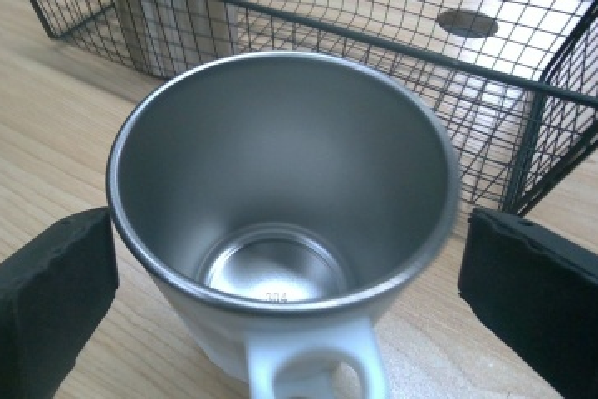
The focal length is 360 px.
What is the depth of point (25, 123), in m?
0.26
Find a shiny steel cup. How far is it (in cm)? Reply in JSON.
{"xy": [283, 180], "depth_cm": 13.8}
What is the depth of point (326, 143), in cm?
13.1
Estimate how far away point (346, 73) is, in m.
0.11
